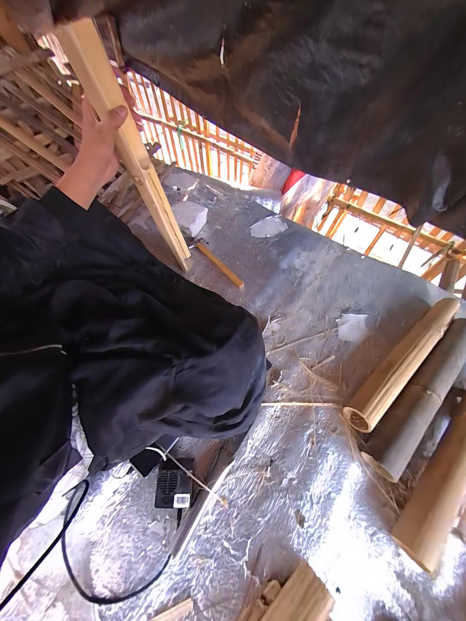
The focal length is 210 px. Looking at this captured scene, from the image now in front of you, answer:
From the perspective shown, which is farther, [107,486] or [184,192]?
[184,192]

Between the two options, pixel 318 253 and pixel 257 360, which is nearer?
pixel 257 360

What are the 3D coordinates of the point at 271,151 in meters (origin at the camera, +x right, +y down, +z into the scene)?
(0.214, -0.887, 1.162)

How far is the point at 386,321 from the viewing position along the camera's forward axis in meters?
0.66

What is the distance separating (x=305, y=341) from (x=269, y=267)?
305mm

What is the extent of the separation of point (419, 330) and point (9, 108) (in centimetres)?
148.3

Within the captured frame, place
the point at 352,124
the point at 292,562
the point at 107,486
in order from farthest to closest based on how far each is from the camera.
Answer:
the point at 352,124 > the point at 107,486 > the point at 292,562

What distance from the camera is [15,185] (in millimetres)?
754

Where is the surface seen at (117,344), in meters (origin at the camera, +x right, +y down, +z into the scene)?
(-0.206, 0.060, 0.372)

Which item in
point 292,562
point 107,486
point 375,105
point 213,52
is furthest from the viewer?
point 213,52

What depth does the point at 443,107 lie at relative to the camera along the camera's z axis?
760mm

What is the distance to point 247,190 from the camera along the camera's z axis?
1251 millimetres

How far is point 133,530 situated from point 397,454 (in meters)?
0.56

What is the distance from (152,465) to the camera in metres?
0.44

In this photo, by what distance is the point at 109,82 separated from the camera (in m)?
0.36

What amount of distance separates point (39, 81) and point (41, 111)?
0.13 m

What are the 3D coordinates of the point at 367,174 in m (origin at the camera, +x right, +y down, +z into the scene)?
(0.655, -0.665, 1.019)

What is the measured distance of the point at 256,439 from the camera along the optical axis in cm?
50.1

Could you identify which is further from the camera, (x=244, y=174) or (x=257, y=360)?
(x=244, y=174)

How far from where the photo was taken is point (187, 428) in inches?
15.12

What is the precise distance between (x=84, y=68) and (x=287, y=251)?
0.67 meters

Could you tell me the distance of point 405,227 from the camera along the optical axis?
3.870 ft

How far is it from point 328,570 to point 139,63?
233.1 centimetres
